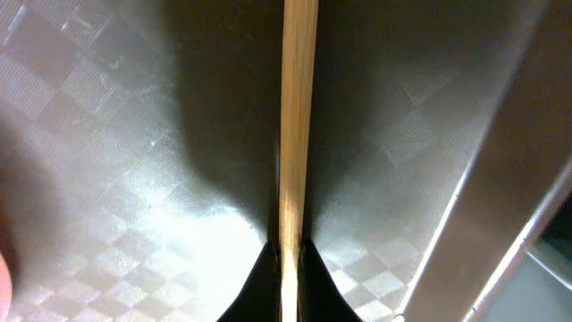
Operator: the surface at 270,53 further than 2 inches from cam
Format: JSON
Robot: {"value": true}
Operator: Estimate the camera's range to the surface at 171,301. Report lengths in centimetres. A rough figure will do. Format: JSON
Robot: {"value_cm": 11}
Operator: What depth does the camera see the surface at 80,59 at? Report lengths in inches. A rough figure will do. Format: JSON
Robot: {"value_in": 3}
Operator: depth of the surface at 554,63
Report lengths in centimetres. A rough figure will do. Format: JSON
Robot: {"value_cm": 7}
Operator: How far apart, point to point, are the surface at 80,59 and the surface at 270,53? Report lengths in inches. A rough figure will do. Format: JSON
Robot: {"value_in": 2}
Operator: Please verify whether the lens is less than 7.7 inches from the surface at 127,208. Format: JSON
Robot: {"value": true}
